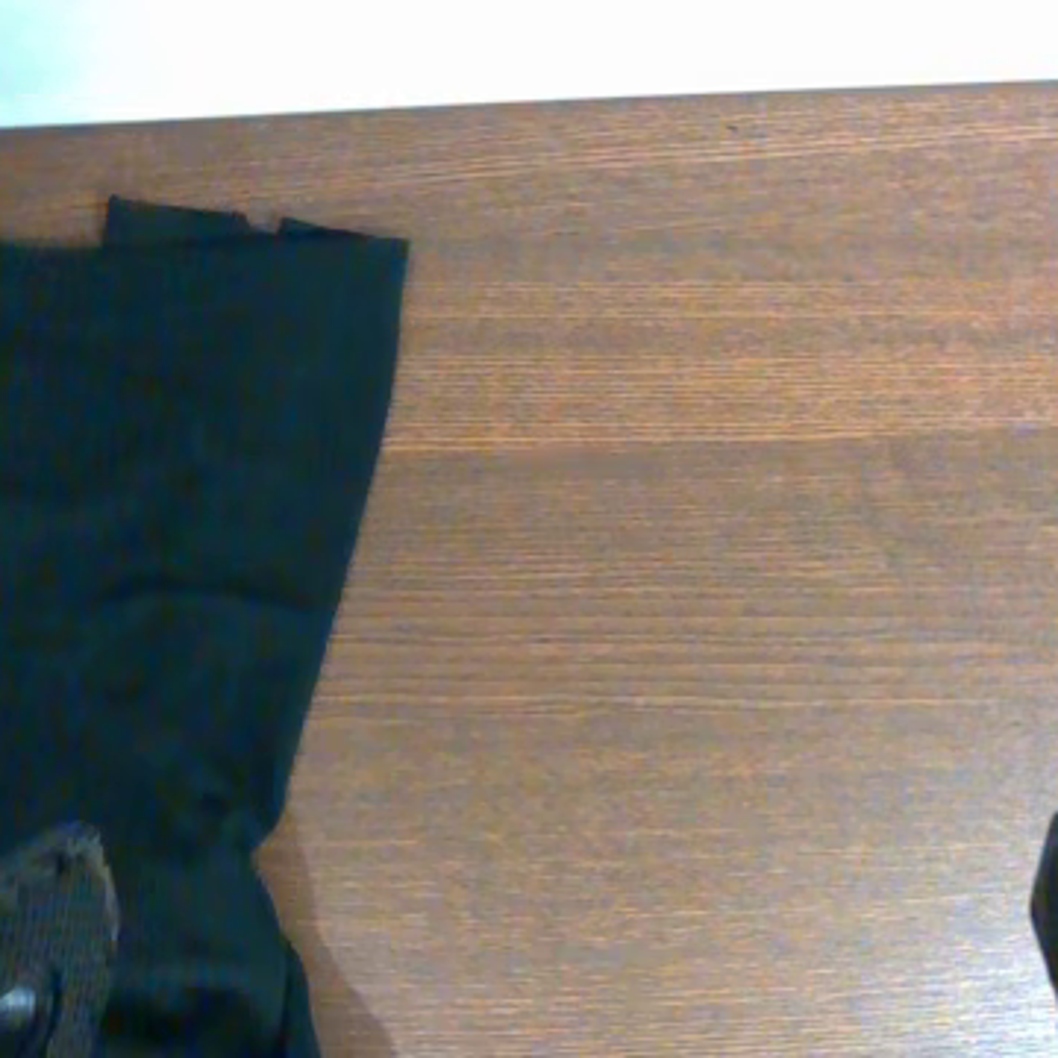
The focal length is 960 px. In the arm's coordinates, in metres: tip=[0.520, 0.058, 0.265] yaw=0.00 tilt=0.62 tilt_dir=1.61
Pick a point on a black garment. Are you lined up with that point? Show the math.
Black garment: at (66, 427)
Spot straight below the gripper: (595, 733)
Gap right in the image: about -0.211 m
Gap up in the image: about 0.116 m
Image right, in the arm's axes = (cos(yaw), sin(yaw)) = (cos(0.00), sin(0.00)) = (1.000, 0.000)
Image up, in the arm's axes = (-sin(yaw), cos(yaw)) = (0.000, 1.000)
Move = gap right * image right + gap up * image up = -0.211 * (1.000, 0.000) + 0.116 * (0.000, 1.000) = (-0.211, 0.116) m
Target = tip + move = (0.520, 0.058) + (-0.211, 0.116) = (0.309, 0.174) m
Distance to move = sqrt((-0.211)^2 + 0.116^2) = 0.241 m
Lined up (within 0.02 m)? 0.241 >= 0.02, so no
